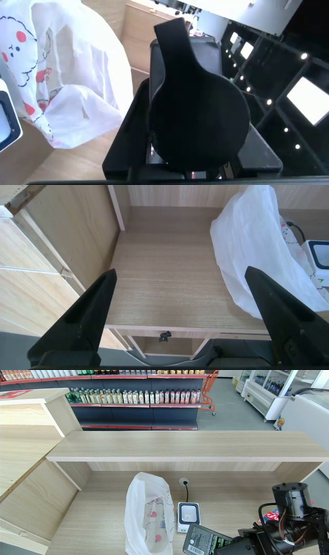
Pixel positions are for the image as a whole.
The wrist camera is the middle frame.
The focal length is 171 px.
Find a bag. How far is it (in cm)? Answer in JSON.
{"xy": [257, 251], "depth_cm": 35.2}
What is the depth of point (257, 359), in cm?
99.9
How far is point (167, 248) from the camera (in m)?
0.525
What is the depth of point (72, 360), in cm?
6.5
